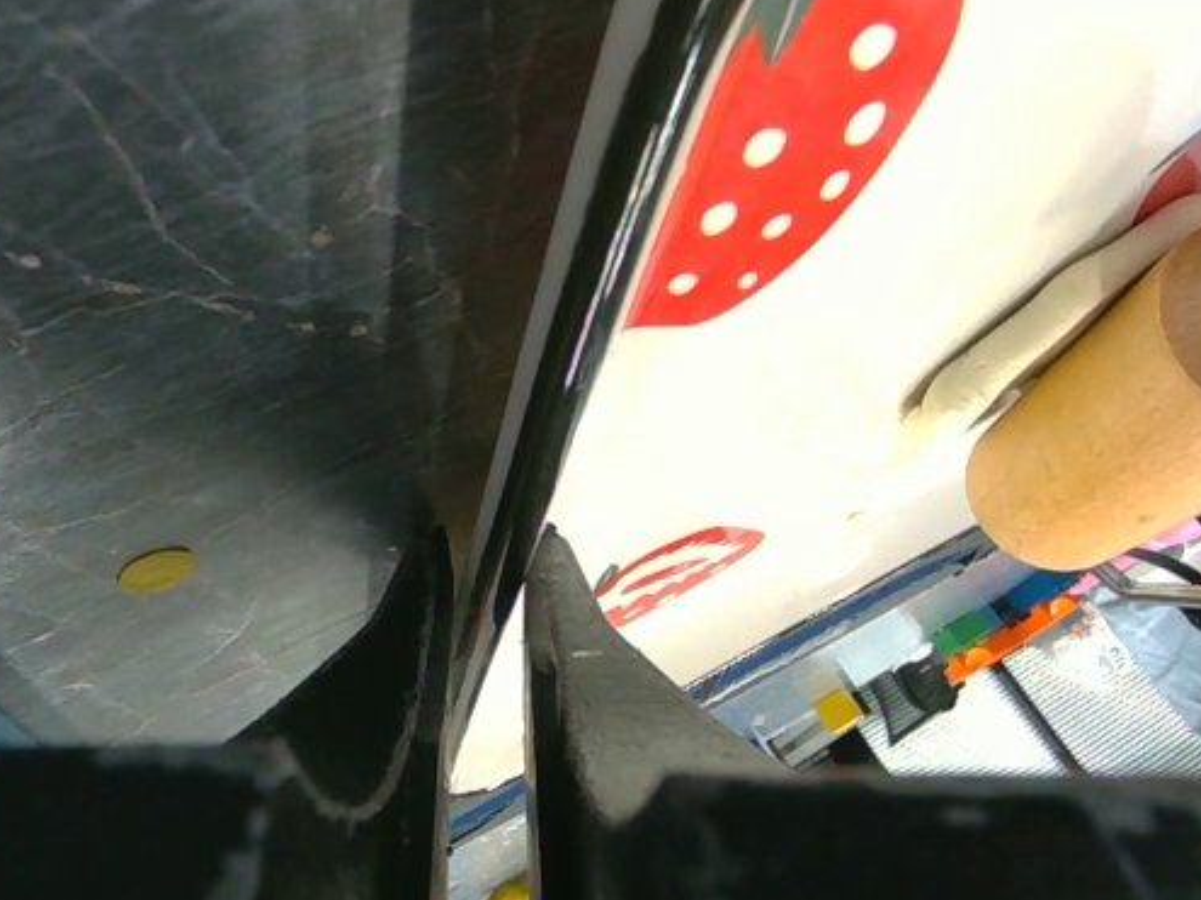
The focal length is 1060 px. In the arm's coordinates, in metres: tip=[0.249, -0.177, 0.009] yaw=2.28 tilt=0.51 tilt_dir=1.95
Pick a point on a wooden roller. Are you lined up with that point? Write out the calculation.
Wooden roller: at (1199, 396)
Going straight down, the gripper lands at: (479, 525)
Gap right in the picture ≈ 0.118 m
Gap up in the picture ≈ -0.009 m (measured parallel to the ground, though from here the point appears above the landing spot)
Picture right, in the arm's axes = (cos(yaw), sin(yaw)) = (cos(2.28), sin(2.28)) = (-0.651, 0.759)
Picture up, in the arm's axes = (-sin(yaw), cos(yaw)) = (-0.759, -0.651)
Move = gap right × picture right + gap up × picture up = 0.118 × (-0.651, 0.759) + (-0.009) × (-0.759, -0.651) = (-0.070, 0.095) m
New position = tip + move = (0.249, -0.177) + (-0.070, 0.095) = (0.179, -0.082) m
Distance to move = √((-0.070)² + 0.095²) = 0.118 m
Lined up (within 0.02 m)? 0.118 ≥ 0.02, so no
